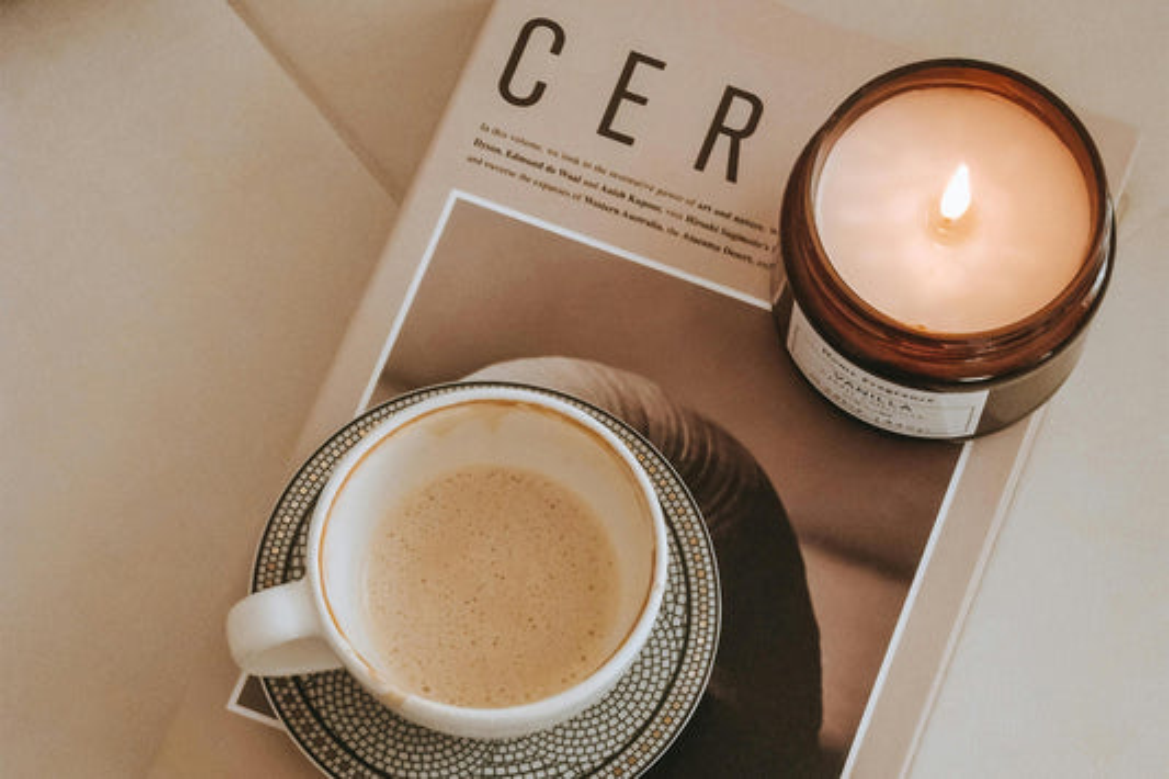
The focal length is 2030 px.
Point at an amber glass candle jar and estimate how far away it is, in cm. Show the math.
Position in the image: (944, 249)
Endpoints: (891, 428), (992, 64)
Size in pixels = √((992 − 891)² + (428 − 64)²) = 378 px
True size ≈ 10.3 cm
Depth = focal length × true size ÷ size in pixels = 2030 × 10.3 ÷ 378 = 55.3 cm
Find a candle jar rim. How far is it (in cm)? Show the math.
Position in the image: (924, 343)
Endpoints: (841, 347), (1073, 115)
Size in pixels = √((1073 − 841)² + (347 − 115)²) = 328 px
True size ≈ 8.7 cm
Depth = focal length × true size ÷ size in pixels = 2030 × 8.7 ÷ 328 = 53.8 cm
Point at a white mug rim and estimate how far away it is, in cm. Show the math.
Position in the image: (516, 712)
Endpoints: (459, 382), (507, 734)
Size in pixels = √((507 − 459)² + (734 − 382)²) = 355 px
True size ≈ 8.8 cm
Depth = focal length × true size ÷ size in pixels = 2030 × 8.8 ÷ 355 = 50.3 cm
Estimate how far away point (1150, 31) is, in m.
0.655
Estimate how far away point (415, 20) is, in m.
0.670
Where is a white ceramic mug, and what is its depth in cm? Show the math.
Position in the image: (417, 459)
Endpoints: (229, 644), (641, 468)
Size in pixels = √((641 − 229)² + (644 − 468)²) = 448 px
True size ≈ 11.8 cm
Depth = focal length × true size ÷ size in pixels = 2030 × 11.8 ÷ 448 = 53.5 cm
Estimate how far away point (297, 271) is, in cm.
64.8
